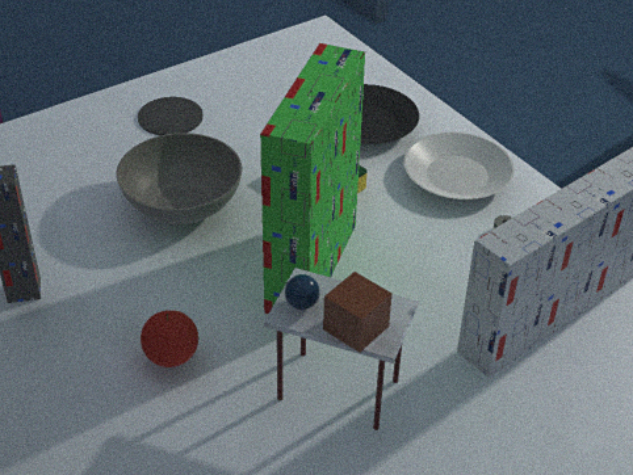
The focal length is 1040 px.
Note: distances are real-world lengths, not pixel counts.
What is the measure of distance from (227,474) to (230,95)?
0.755 meters

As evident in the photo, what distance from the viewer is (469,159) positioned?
1.600 m

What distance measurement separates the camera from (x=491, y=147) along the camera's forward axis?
1.597 m

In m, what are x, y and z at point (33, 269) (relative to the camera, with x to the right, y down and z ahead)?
(-0.360, 0.041, 1.327)

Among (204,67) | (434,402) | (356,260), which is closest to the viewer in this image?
(434,402)

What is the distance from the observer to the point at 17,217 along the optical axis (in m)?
1.268

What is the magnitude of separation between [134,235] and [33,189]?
0.189 m

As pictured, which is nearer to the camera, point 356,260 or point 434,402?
point 434,402

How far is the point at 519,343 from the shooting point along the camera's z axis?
127.9cm

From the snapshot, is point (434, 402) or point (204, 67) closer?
point (434, 402)

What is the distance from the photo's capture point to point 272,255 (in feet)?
4.189

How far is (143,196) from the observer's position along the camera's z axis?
59.34 inches

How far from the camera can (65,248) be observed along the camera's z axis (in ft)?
4.718

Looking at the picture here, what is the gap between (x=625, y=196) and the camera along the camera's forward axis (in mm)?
1251

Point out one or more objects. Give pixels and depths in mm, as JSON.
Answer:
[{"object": "bowl", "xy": [179, 177], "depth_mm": 1546}, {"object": "plate", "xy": [458, 165], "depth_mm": 1587}, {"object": "ball", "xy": [302, 291], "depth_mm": 1141}, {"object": "coaster", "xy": [170, 116], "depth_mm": 1671}]

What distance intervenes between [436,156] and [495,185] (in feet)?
0.370

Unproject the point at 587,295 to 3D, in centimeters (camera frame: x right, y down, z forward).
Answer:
(35.1, 7.6, 134.1)

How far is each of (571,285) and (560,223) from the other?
119mm
